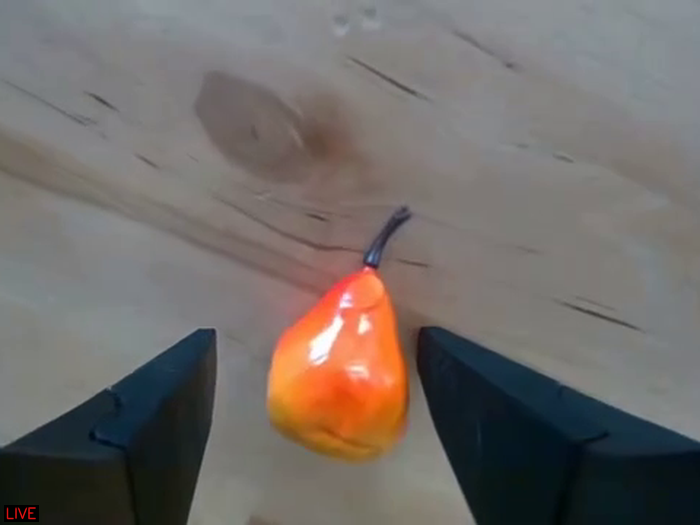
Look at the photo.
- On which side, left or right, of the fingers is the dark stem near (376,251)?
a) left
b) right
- b
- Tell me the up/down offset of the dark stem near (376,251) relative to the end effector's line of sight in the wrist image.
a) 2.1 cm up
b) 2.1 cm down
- a
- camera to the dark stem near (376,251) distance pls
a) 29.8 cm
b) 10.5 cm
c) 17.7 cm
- b
